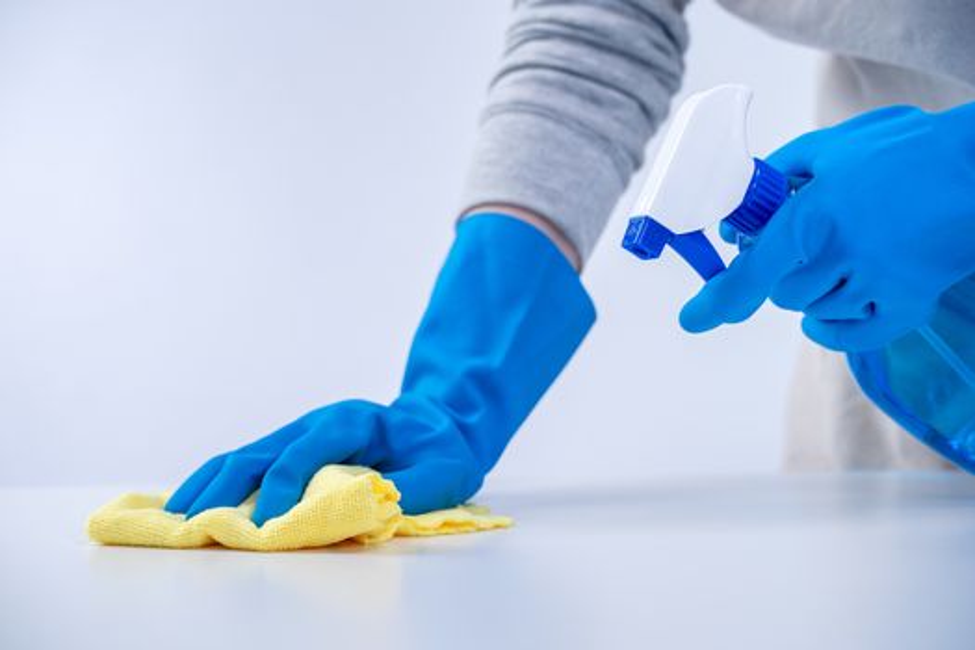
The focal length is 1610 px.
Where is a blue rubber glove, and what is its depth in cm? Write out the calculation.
Pixel: (441, 389)
Edge pixels: (188, 515), (578, 277)
Span in pixels = sqrt((578 - 188)^2 + (515 - 277)^2) = 457 px
Real span: about 28.3 cm
Depth = focal length * real span / span in pixels = 1610 * 28.3 / 457 = 99.7 cm
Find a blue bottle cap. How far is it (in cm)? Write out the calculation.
Pixel: (760, 199)
Edge pixels: (741, 233), (777, 169)
Span in pixels = sqrt((777 - 741)^2 + (233 - 169)^2) = 73 px
Real span: about 3.5 cm
Depth = focal length * real span / span in pixels = 1610 * 3.5 / 73 = 77.2 cm
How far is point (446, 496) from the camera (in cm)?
89.6
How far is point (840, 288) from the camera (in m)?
0.81
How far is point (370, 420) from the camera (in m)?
0.89
